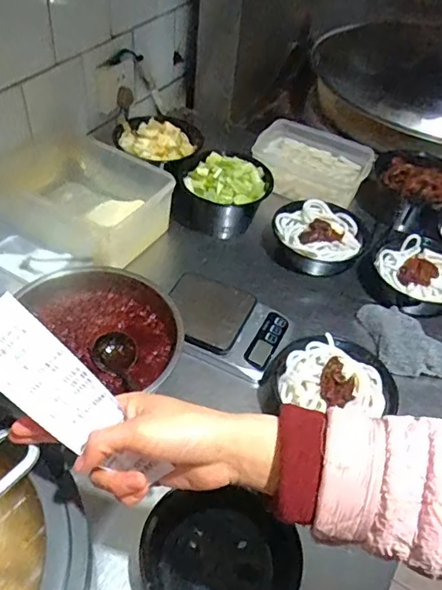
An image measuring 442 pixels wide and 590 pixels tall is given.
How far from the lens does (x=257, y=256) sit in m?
0.98

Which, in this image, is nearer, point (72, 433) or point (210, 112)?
point (72, 433)

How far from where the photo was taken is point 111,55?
3.438 feet

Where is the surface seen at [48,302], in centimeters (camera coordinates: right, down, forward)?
(-24.4, 1.2, 73.5)

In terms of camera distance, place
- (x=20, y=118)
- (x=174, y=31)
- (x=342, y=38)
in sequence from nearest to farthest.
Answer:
(x=20, y=118) → (x=174, y=31) → (x=342, y=38)

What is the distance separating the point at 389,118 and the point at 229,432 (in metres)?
1.00

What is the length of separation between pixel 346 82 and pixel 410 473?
53.60 inches

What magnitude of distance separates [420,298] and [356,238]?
0.556ft

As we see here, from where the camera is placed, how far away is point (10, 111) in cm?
90.5

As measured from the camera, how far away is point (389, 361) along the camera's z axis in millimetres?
809

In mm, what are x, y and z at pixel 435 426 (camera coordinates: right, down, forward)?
(156, 96, 379)

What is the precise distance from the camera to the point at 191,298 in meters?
0.86

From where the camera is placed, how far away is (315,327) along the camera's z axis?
0.86m

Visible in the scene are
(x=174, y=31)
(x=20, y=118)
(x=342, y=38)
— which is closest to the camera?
(x=20, y=118)

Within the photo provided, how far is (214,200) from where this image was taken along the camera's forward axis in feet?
3.06

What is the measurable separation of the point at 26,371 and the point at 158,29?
102.6 centimetres

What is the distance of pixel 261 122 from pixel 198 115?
0.761 feet

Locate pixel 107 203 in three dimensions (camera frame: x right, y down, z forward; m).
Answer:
(-0.221, -0.177, 1.026)

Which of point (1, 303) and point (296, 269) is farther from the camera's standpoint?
point (296, 269)

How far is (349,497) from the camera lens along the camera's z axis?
0.35m

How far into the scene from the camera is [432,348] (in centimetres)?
82.2

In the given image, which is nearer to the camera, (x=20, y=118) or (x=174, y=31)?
(x=20, y=118)

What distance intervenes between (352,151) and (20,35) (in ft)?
2.24
